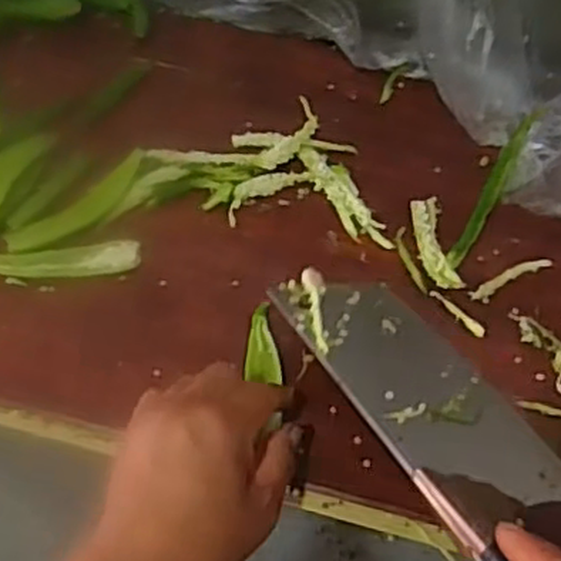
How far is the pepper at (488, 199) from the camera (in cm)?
56.2
